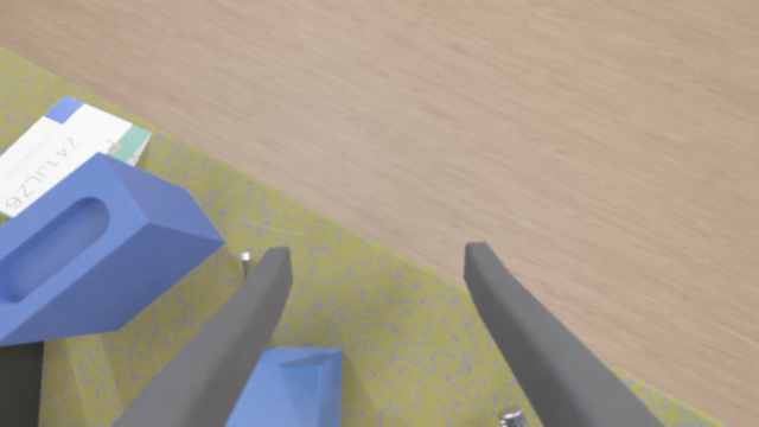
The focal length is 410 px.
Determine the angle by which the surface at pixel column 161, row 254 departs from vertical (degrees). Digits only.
0
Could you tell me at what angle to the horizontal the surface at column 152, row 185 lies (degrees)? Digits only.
90
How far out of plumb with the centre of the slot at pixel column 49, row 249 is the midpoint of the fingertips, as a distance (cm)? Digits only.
10
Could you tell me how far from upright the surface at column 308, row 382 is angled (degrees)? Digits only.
90
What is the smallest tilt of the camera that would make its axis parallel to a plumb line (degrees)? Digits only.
12
